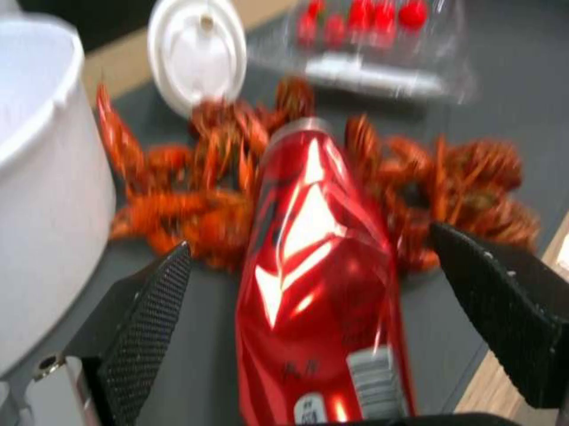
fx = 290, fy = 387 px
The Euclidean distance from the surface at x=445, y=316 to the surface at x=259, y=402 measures eleven centimetres.
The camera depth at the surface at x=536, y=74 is thirty-one centimetres.
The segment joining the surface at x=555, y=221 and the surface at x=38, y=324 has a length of thirty-five centimetres.
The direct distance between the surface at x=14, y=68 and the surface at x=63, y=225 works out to thirteen centimetres.
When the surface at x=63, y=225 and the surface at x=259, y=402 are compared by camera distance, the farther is the surface at x=63, y=225.
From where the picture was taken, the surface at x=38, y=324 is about seventeen centimetres away.
